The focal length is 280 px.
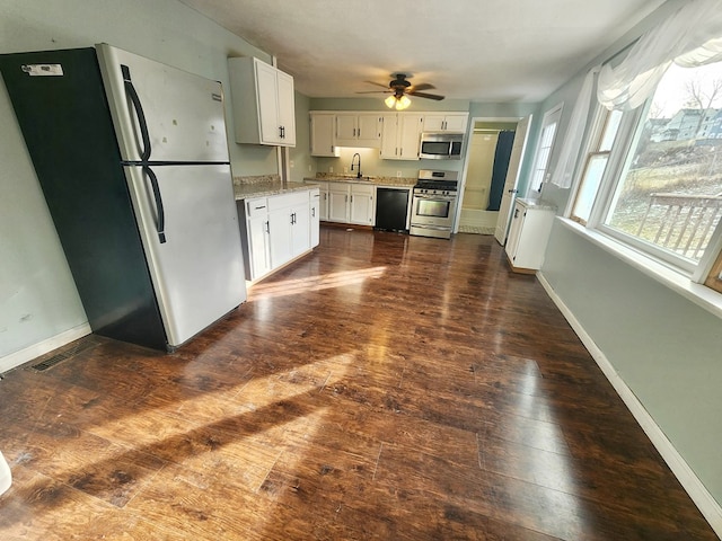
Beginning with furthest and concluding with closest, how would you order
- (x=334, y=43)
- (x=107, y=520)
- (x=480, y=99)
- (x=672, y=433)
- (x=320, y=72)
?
(x=480, y=99) > (x=320, y=72) > (x=334, y=43) > (x=672, y=433) > (x=107, y=520)

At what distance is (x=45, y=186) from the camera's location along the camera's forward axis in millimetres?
1725

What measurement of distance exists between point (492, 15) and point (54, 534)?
3781 mm

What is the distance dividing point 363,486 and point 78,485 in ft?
3.78

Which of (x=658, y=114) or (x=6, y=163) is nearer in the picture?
(x=6, y=163)

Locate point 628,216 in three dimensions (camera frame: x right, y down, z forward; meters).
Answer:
(2.02, -0.40, 2.15)

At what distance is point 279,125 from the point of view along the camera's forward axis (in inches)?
132

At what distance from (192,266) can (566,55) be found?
3.98 m

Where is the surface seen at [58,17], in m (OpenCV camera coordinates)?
(-1.76, -1.47, 1.65)

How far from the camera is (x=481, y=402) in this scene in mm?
1637

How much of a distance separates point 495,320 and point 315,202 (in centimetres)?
272

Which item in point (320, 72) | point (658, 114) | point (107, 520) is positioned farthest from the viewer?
point (320, 72)

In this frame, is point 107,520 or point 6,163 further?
point 6,163

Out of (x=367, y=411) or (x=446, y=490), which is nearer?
(x=446, y=490)

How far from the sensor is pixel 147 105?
152 cm

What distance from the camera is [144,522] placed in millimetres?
1035

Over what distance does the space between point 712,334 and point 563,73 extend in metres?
3.50

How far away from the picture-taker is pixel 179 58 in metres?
2.38

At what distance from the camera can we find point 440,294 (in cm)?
298

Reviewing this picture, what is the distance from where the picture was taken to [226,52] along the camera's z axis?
110 inches

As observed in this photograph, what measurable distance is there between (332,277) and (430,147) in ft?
11.2

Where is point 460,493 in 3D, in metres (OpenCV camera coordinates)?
(0.41, 0.92, 1.18)

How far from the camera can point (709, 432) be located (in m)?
1.16
